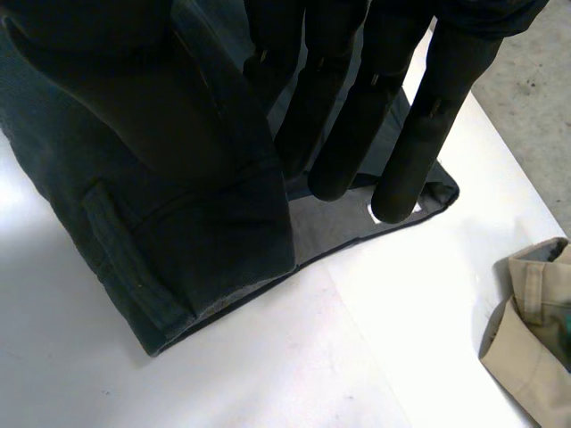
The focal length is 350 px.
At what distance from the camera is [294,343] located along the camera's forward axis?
194 mm

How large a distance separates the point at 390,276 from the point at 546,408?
0.497 ft

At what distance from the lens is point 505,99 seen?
59.2 cm

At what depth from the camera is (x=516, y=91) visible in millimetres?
578

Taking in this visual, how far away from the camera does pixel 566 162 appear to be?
0.557 metres

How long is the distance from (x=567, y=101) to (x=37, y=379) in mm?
708

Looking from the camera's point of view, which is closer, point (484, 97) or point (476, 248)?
point (476, 248)

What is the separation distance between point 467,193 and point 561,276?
5.36 inches

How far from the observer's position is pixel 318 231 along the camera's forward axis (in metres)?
0.238

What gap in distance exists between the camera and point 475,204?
0.411 metres

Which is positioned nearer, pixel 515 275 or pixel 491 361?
pixel 491 361

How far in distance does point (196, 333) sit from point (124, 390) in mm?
38

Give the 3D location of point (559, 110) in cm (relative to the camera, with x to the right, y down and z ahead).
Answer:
(43.5, -15.9, 54.6)

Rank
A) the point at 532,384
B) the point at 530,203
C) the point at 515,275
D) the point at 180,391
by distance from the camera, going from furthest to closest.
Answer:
1. the point at 530,203
2. the point at 515,275
3. the point at 532,384
4. the point at 180,391

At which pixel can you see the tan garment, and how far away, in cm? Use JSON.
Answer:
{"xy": [535, 330], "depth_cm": 30.7}

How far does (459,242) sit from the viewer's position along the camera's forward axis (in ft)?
1.142

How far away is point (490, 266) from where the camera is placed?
1.184 ft

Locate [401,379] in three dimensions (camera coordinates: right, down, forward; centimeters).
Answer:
(7.8, 11.0, 22.8)

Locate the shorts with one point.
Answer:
(206, 242)
